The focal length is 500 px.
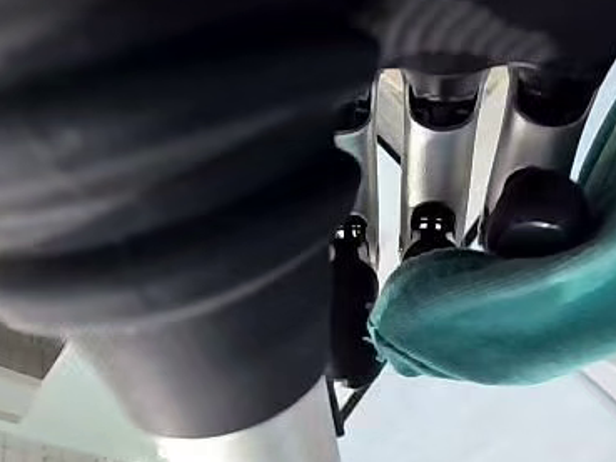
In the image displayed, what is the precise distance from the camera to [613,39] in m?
0.074

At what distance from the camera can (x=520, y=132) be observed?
0.114 meters

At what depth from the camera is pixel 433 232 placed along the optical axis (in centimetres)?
13.3

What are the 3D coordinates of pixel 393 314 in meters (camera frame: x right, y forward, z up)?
(0.016, 0.093, -0.015)

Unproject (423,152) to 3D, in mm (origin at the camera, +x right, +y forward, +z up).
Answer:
(29, 130, 20)

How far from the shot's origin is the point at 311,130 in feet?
0.180

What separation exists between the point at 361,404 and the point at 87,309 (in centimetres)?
45.2

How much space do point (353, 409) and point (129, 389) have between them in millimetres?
440

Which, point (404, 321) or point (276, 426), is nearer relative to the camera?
point (276, 426)

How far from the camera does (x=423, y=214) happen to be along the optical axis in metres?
0.135

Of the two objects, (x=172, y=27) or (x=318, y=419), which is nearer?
(x=172, y=27)

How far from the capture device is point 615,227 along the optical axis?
0.258 feet

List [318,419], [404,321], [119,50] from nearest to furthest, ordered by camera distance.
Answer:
[119,50]
[318,419]
[404,321]

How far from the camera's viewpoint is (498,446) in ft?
1.893

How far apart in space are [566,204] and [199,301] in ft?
0.201

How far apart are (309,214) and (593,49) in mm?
51

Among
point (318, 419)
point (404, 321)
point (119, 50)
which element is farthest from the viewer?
point (404, 321)

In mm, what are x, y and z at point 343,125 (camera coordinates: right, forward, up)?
(8, 115, 23)

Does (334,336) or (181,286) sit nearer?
(181,286)

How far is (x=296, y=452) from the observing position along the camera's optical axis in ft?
0.214

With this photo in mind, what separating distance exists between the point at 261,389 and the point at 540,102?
86 millimetres

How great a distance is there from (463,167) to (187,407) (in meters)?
0.099

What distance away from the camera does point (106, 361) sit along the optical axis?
5.8cm
